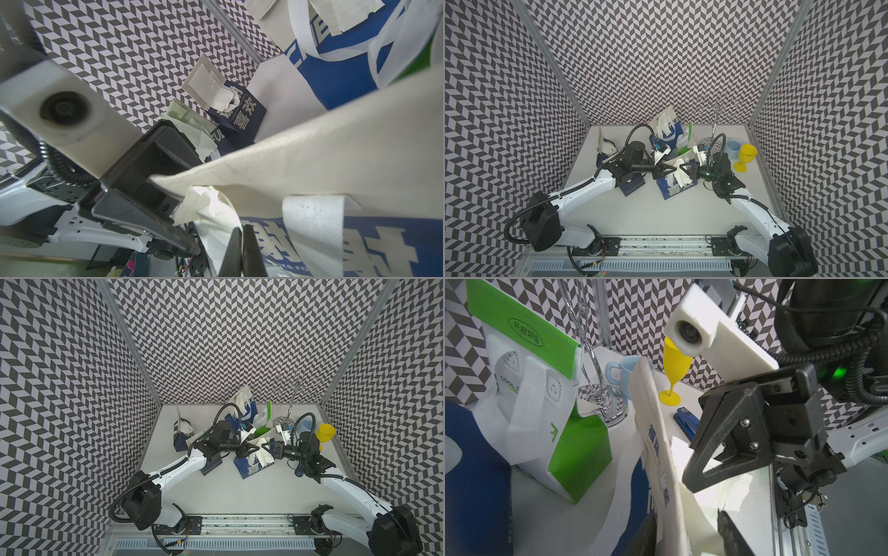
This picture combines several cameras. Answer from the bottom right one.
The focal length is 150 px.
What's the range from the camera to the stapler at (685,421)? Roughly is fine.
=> 438 mm
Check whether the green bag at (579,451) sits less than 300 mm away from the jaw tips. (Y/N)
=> Y
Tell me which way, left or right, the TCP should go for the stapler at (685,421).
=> right
